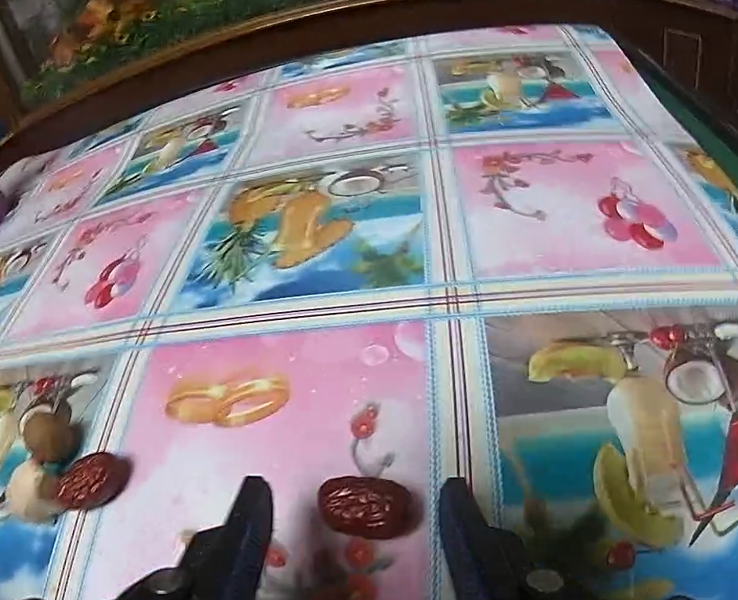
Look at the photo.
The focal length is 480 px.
Input: Tell me the distance from the viewpoint to pixel (564, 310). No need to be exact. Write numbers in words.
Output: Eighteen centimetres
Input: Tell me the distance from the viewpoint to pixel (16, 409). No need to be exact. Write numbers in words.
Output: Twenty centimetres
Input: Tell me the distance from the viewpoint to pixel (610, 332). No need to be exact. Write numbers in words.
Output: Seventeen centimetres
Input: Tell me the distance from the viewpoint to pixel (94, 45). No need to be exact. Write numbers in words.
Output: One hundred four centimetres
Input: Tell me the distance from the viewpoint to pixel (223, 594). No need to be exact. Write numbers in words.
Output: Seven centimetres
Input: Tell me the distance from the viewpoint to pixel (729, 402). No need to be exact. Write numbers in words.
Output: Fourteen centimetres
